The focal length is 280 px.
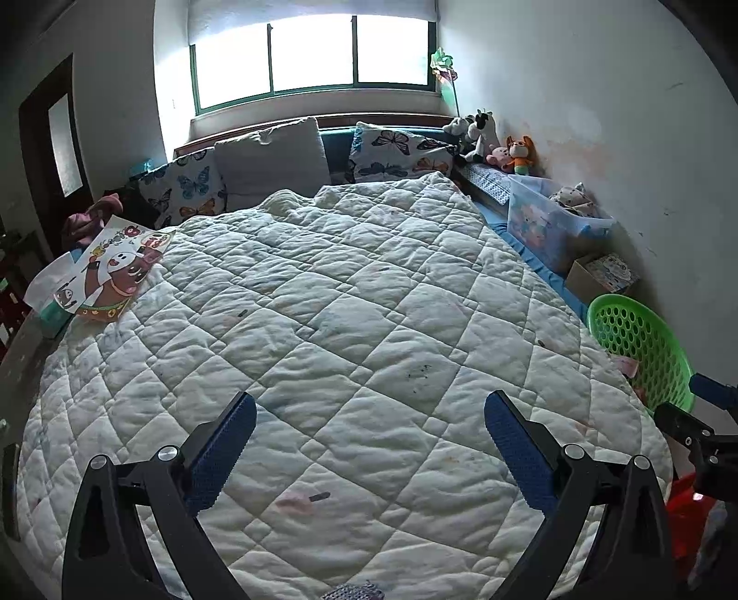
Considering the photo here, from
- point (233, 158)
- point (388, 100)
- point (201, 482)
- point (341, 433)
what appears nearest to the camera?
point (201, 482)

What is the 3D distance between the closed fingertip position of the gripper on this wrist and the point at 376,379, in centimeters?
11.1

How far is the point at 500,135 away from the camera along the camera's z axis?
1.318 m

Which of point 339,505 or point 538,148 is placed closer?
point 339,505

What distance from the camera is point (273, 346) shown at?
26.6 centimetres

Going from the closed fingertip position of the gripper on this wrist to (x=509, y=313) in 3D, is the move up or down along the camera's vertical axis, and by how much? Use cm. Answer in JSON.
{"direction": "up", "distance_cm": 3.6}

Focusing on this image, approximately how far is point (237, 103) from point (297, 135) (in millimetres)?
1111

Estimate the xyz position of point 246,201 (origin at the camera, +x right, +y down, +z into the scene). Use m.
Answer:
(-0.666, -0.619, 1.373)

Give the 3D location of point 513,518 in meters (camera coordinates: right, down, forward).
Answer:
(0.101, 0.143, 0.141)

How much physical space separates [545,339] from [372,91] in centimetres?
226.6

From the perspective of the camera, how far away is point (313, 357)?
25.8 cm

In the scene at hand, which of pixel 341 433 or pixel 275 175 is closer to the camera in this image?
pixel 341 433

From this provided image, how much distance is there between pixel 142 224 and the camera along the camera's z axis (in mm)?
1226

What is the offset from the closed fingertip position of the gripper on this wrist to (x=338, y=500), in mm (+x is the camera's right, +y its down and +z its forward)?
(-20, 92, 33)

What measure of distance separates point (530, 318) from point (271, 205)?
1.635 ft

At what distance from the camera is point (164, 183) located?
1.196 metres

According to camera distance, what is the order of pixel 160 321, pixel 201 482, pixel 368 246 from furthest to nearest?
pixel 368 246
pixel 160 321
pixel 201 482

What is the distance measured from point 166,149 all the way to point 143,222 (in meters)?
0.531

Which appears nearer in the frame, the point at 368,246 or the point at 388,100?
the point at 368,246

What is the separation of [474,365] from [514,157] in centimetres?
142.2

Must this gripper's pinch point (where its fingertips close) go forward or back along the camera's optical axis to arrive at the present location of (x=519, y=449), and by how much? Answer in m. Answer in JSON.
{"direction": "back", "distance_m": 0.051}

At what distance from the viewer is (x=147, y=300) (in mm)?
336

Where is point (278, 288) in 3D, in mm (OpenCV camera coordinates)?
(-111, -32, 337)

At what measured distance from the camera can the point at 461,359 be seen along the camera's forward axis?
253mm

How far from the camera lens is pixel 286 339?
27.3 cm

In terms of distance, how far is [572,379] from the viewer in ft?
0.735

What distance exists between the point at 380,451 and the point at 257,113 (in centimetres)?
236.6
